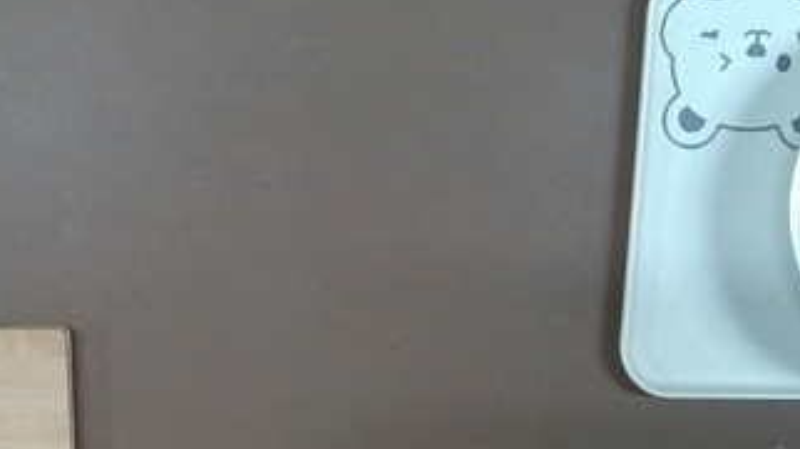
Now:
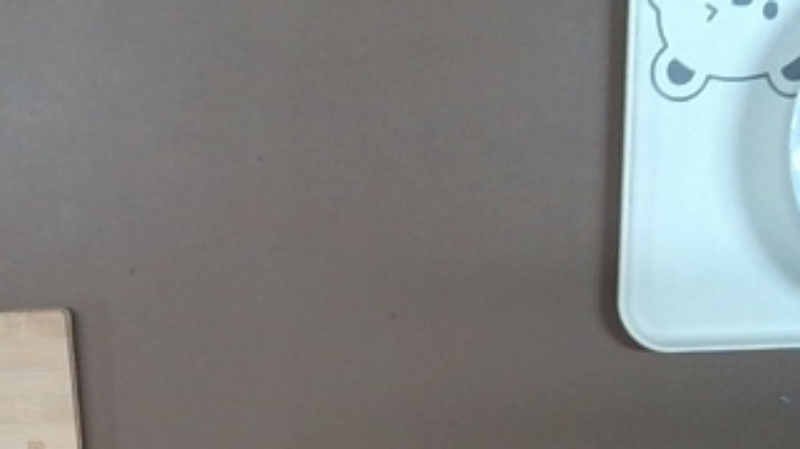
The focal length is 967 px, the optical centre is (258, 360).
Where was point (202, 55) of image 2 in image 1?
[215, 80]
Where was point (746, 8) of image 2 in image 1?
[759, 60]
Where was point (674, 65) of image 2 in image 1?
[686, 113]
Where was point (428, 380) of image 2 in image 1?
[427, 415]
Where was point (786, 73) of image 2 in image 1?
[796, 125]
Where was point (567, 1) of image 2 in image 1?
[583, 43]
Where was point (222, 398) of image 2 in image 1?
[219, 423]
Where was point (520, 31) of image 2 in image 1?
[535, 71]
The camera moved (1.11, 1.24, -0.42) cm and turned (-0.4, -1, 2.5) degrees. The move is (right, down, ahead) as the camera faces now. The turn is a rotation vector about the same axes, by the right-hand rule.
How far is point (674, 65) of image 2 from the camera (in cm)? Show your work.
In image 1: (686, 113)
Lens distortion: small
With the camera's turn undone = (686, 113) rotated by (0.4, 1, -2.5) degrees = (696, 85)
Parallax in x = 696 - 674 = 22 px
Pixels from centre = 696 - 258 = 438 px
Depth = (focal length * move right - pixels from centre * move ahead) / parallax = (967 * 1.11 - 438 * (-0.42)) / 22 = (1073.37 - (-183.96)) / 22 = 1257.33 / 22 = 57.2 cm
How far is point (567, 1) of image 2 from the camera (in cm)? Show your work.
In image 1: (583, 43)
Lens distortion: small
With the camera's turn undone = (583, 43) rotated by (0.4, 1, -2.5) degrees = (588, 19)
Parallax in x = 588 - 567 = 21 px
Pixels from centre = 588 - 258 = 330 px
Depth = (focal length * move right - pixels from centre * move ahead) / parallax = (967 * 1.11 - 330 * (-0.42)) / 21 = (1073.37 - (-138.6)) / 21 = 1211.97 / 21 = 57.7 cm
